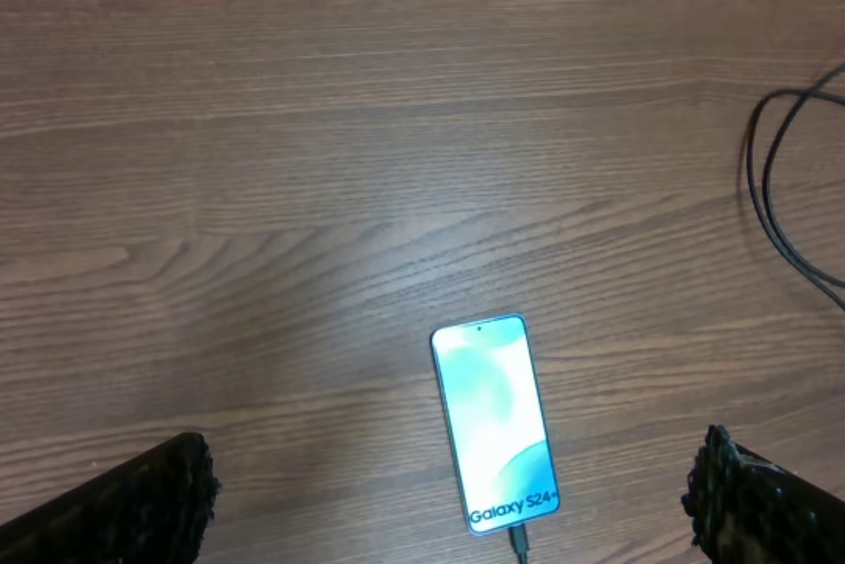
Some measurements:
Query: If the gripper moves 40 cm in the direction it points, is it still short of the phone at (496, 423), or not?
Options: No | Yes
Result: No
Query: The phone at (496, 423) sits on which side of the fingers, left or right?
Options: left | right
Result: right
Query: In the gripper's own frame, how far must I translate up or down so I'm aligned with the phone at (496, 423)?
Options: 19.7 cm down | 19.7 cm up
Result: 19.7 cm down
